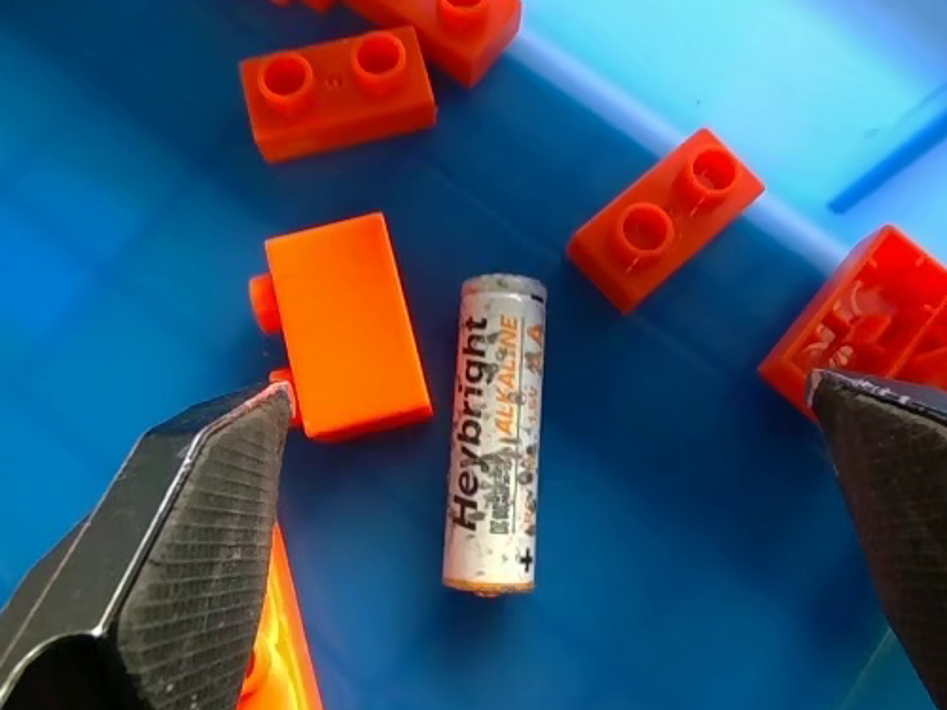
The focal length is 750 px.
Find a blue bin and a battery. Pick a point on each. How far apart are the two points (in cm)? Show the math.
Blue bin: at (76, 199), depth ≈ 13.7 cm
Battery: at (500, 330), depth ≈ 11.8 cm
Offset across the image ≈ 8.1 cm
Depth offset = 13.7 − 11.8 = 1.9 cm
Total distance = √(offset across the image² + depth offset²) = √(8.1² + 1.9²) = 8.3 cm
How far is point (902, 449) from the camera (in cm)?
7.8
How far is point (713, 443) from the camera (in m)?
0.129
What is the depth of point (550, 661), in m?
0.120
